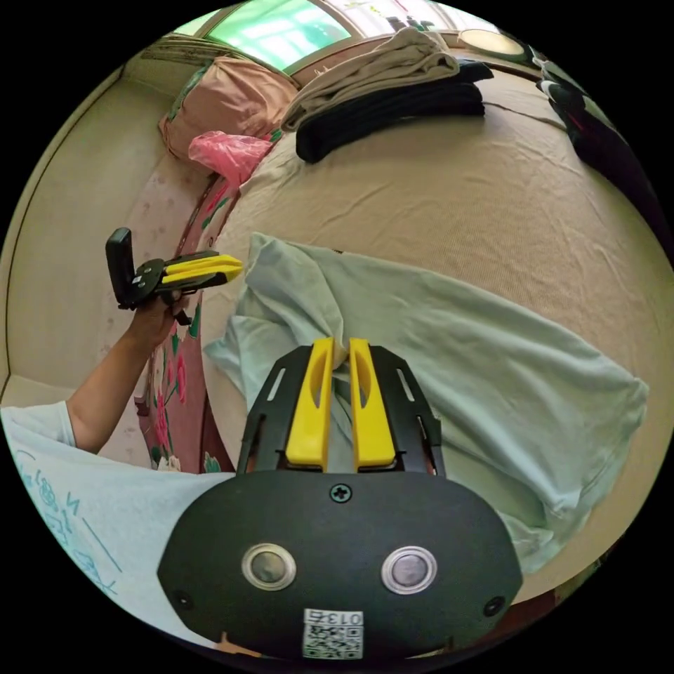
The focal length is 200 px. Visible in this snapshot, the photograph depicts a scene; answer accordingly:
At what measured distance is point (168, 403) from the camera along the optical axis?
3.106 ft

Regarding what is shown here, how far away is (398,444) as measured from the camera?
62mm

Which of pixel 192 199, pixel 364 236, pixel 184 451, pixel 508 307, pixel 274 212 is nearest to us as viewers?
pixel 508 307

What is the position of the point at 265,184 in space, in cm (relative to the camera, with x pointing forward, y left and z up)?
(39.3, 17.6, 40.0)

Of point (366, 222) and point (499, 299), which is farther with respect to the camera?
point (366, 222)

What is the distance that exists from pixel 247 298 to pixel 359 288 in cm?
20.2

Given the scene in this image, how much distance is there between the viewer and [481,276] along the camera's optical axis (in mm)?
149

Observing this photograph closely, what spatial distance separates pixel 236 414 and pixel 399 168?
1.542ft

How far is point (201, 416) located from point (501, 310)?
0.84m

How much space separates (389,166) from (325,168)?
0.14 metres

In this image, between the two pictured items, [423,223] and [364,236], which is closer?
[423,223]

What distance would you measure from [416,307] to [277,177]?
0.46 m

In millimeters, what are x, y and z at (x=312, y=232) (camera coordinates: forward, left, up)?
(270, 34, 163)

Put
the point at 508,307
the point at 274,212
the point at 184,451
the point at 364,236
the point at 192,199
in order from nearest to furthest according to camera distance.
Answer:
1. the point at 508,307
2. the point at 364,236
3. the point at 274,212
4. the point at 184,451
5. the point at 192,199

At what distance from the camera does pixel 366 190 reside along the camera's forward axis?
0.23 m

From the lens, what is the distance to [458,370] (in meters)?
0.15

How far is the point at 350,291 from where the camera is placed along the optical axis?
219mm

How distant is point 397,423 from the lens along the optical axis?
0.226 ft

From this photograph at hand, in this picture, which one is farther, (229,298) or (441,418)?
(229,298)

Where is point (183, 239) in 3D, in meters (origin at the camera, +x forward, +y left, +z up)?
(1.420, 1.458, 0.988)

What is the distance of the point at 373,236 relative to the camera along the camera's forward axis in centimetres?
21.4

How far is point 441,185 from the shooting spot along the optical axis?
0.17 meters

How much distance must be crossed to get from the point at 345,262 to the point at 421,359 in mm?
145
